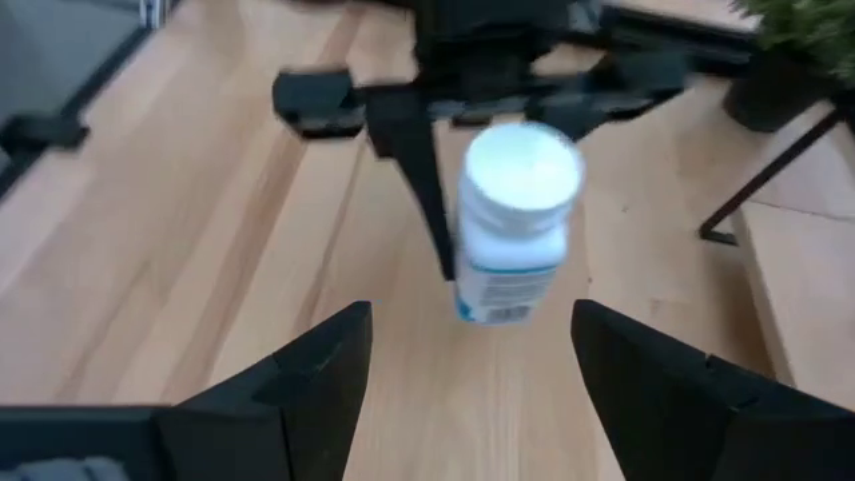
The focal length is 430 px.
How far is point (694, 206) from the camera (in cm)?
37.5
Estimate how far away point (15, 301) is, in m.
0.263
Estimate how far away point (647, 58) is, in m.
0.188
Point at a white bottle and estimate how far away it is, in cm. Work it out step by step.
Pixel: (524, 167)
Opposite edges: (458, 212), (568, 237)
Size in pixels = sqrt((568 - 458)^2 + (237 - 212)^2) = 113 px
Physical size ≈ 3.9 cm
Distance = focal length * physical size / size in pixels = 430 * 3.9 / 113 = 14.8 cm
